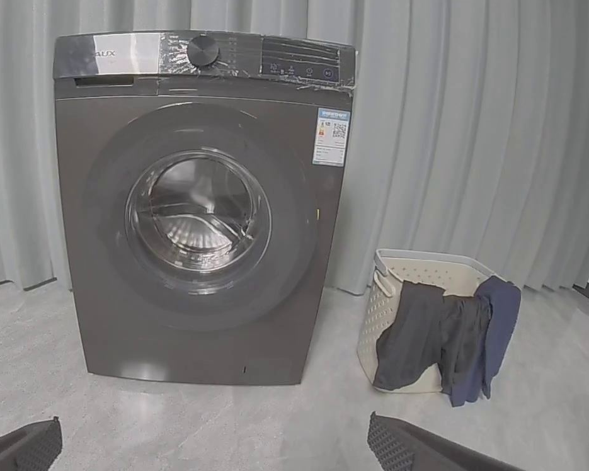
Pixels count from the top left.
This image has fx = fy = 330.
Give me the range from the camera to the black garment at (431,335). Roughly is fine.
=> Depth: 0.77 metres.
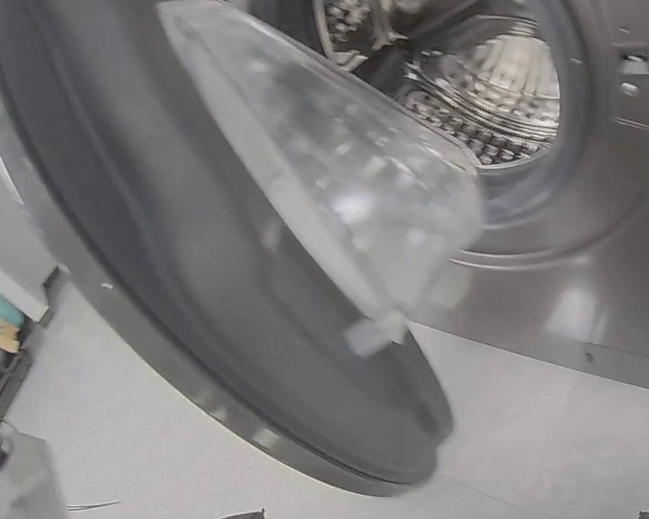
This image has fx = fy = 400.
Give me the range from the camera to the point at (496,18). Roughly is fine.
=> Depth: 0.49 metres.
